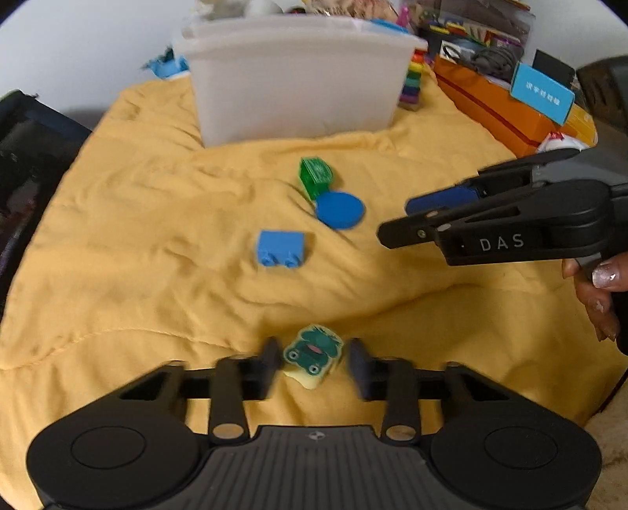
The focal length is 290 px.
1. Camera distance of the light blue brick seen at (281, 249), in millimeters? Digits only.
184
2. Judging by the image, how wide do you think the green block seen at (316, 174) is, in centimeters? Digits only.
2.7
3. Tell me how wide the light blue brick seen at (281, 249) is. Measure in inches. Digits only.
1.2
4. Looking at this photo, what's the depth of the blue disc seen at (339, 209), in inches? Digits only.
8.7
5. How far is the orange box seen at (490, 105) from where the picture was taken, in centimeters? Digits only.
35.2
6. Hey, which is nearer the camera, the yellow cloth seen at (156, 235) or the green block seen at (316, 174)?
yellow cloth
